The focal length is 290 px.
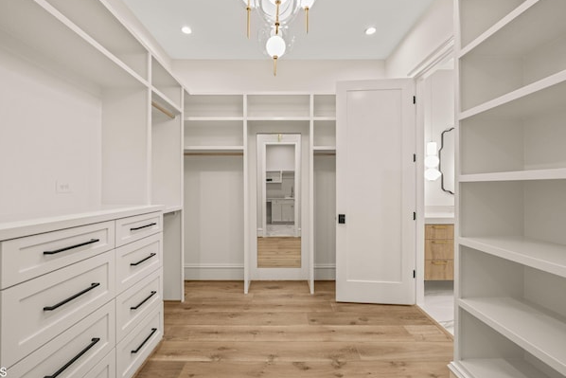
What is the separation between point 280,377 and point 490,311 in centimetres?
124

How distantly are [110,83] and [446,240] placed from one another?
11.6 feet

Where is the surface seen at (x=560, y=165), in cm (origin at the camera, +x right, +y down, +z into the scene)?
(134, -11, 141)

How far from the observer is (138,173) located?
2203 millimetres

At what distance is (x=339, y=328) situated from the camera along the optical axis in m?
2.42

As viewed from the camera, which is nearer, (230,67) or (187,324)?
(187,324)

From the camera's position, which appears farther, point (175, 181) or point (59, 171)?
point (175, 181)

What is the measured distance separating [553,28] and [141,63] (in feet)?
8.28

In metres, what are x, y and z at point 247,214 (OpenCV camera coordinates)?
(-0.41, 0.29, 3.26)

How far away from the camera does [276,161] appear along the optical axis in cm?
356

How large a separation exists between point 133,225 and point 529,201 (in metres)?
2.28

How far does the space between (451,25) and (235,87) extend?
2389 millimetres

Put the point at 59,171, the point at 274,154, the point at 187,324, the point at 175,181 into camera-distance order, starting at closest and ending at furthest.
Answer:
the point at 59,171, the point at 187,324, the point at 175,181, the point at 274,154

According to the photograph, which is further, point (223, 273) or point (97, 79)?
point (223, 273)

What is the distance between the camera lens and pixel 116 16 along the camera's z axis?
1744mm

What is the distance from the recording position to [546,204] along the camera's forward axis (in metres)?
1.49

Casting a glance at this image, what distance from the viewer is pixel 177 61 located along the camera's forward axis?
144 inches

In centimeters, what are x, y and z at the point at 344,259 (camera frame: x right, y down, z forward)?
(63, 72, 296)

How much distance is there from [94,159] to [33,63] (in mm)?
722

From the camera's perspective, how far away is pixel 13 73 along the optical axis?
148cm

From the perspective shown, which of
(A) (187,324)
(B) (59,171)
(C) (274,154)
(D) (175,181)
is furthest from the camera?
(C) (274,154)

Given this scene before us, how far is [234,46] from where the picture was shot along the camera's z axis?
3.32m

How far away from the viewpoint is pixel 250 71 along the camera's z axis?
12.0ft
